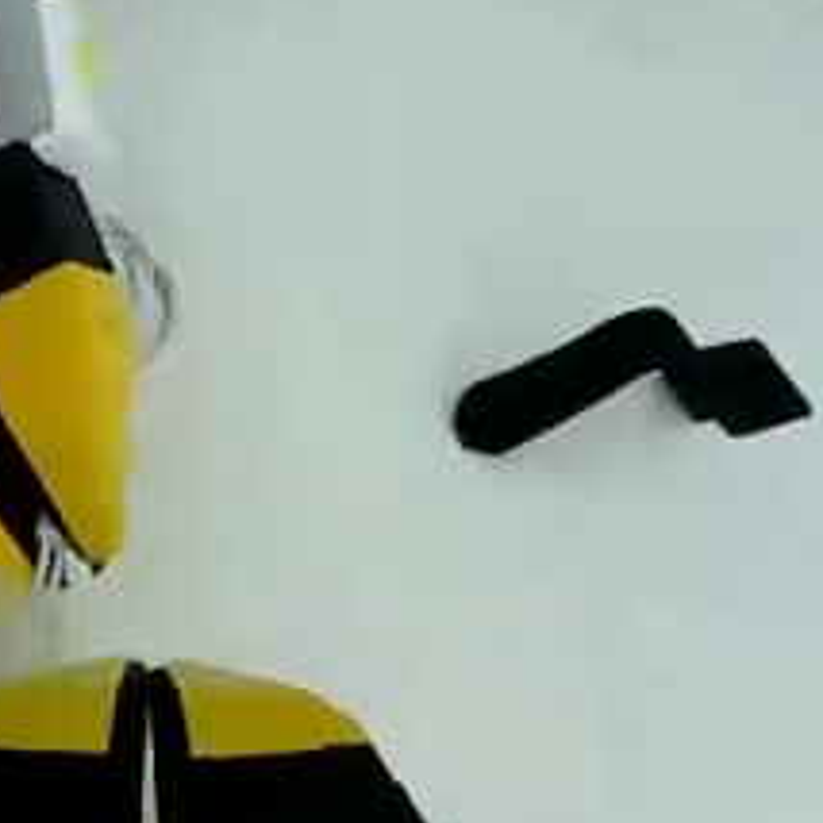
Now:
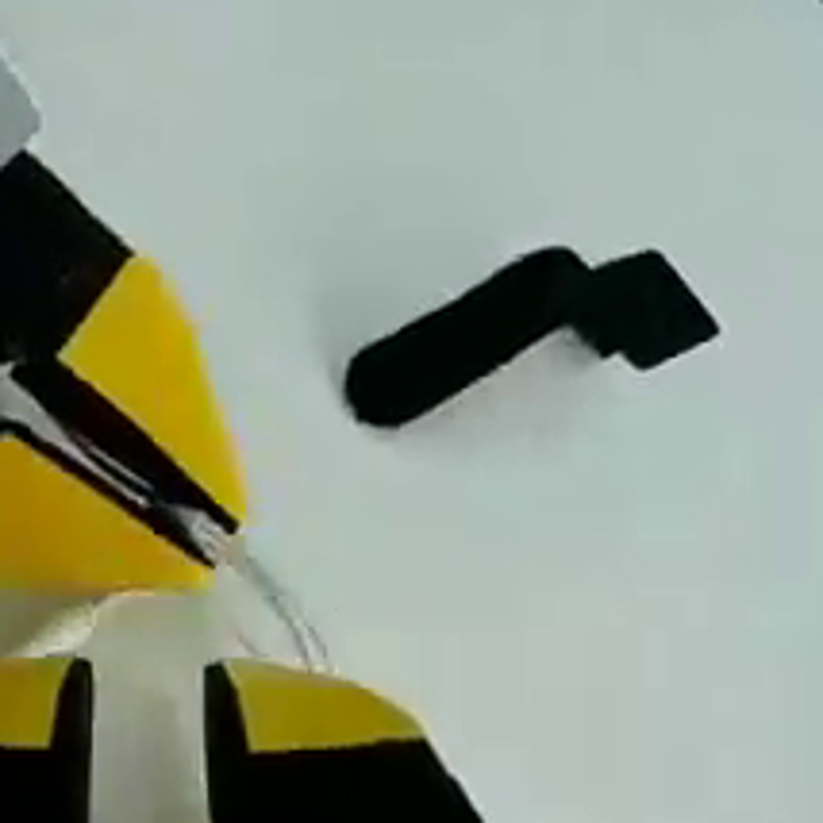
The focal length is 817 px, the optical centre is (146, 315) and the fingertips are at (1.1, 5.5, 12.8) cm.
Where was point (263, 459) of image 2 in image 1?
[369, 466]
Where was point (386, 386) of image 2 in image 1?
[490, 417]
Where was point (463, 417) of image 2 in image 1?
[556, 455]
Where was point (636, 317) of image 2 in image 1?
[732, 389]
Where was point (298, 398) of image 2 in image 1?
[408, 417]
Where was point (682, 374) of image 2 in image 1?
[772, 447]
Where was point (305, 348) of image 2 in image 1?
[421, 381]
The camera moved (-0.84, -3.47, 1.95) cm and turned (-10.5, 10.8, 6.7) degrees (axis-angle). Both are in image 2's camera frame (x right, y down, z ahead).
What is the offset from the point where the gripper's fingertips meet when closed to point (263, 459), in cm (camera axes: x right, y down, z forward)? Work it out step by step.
Match in image 1: (369, 466)
Lens distortion: small
Corrected for the turn = (369, 466) rotated by (10.5, -10.8, -6.7) degrees = (214, 295)
Parallax in y = 295 − 459 = -164 px
Pixels from centre = 295 − 315 = -20 px
Depth = (focal length × move down − pixels from centre × move ahead) / parallax = (817 × (-3.47) − (-20) × 1.95) / (-164) = (-2834.99 − (-39)) / (-164) = -2795.99 / (-164) = 17.0 cm
Right of the camera = (x − centre x) × depth / focal length = (263 − 146) × 17.0 / 817 = 2.4 cm
Down from the camera = (y − centre y) × depth / focal length = (459 − 315) × 17.0 / 817 = 3.0 cm
From the fingertips = (right, down, depth) − fingertips = (2.4, 3.0, 17.0) − (1.1, 5.5, 12.8) = (1.3, -2.5, 4.2) cm
Between the fingers? no
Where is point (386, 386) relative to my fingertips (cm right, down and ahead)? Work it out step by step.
Match in image 1: (490, 417)
Lens distortion: large, but it mostly cancels out here
Corrected for the turn = (490, 417) rotated by (10.5, -10.8, -6.7) degrees = (320, 235)
Parallax in y = 235 − 386 = -151 px
Pixels from centre = 235 − 315 = -80 px
Depth = (focal length × move down − pixels from centre × move ahead) / parallax = (817 × (-3.47) − (-80) × 1.95) / (-151) = (-2834.99 − (-156)) / (-151) = -2678.99 / (-151) = 17.7 cm
Right of the camera ≈ 5.4 cm
Down from the camera ≈ 1.6 cm
From the fingertips = (right, down, depth) − fingertips = (5.4, 1.6, 17.7) − (1.1, 5.5, 12.8) = (4.3, -3.9, 4.9) cm
Between the fingers? no
